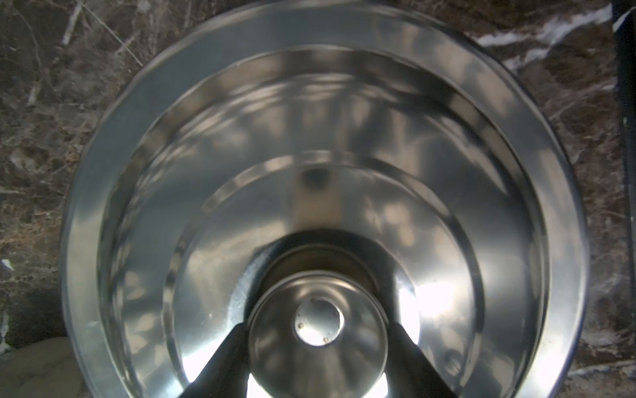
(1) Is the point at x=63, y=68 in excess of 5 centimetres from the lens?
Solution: yes
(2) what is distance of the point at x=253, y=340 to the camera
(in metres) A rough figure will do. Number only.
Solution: 0.10
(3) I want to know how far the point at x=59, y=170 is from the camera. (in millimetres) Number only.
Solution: 131
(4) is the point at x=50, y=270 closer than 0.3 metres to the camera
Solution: yes
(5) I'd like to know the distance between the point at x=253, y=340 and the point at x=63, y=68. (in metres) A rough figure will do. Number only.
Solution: 0.17
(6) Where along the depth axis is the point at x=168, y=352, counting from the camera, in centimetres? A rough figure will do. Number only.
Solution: 13
